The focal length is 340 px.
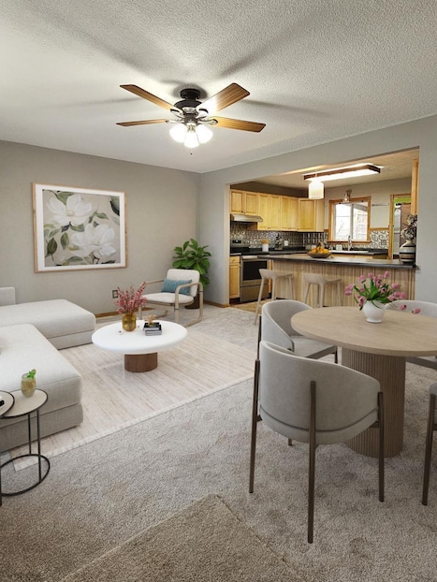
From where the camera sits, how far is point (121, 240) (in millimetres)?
5731

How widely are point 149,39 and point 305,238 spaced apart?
715cm

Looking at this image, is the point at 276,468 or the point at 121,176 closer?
the point at 276,468

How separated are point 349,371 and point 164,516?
3.57 feet

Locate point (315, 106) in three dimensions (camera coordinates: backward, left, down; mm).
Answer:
(-3076, -954, -1810)

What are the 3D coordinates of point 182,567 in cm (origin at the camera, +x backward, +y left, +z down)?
(-141, 13, 105)

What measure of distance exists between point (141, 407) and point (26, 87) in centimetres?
282

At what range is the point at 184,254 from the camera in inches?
249

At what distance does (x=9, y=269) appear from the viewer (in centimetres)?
489

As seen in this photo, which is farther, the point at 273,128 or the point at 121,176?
the point at 121,176

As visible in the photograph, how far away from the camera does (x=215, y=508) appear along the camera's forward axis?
1.70 m

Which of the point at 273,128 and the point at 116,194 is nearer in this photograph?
the point at 273,128

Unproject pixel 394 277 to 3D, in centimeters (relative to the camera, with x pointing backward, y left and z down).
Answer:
(-391, -213, -18)

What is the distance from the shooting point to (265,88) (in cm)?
272

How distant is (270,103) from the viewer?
3.05m

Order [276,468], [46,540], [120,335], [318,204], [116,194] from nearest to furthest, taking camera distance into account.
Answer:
[46,540] → [276,468] → [120,335] → [116,194] → [318,204]

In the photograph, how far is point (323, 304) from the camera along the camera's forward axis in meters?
4.74

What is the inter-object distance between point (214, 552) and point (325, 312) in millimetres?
1525

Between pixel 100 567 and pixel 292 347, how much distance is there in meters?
1.48

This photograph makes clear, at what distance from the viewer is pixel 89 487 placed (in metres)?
1.90

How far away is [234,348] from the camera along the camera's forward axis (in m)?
4.02

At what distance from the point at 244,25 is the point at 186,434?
260 centimetres

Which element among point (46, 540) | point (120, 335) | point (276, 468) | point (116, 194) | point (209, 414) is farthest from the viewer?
point (116, 194)
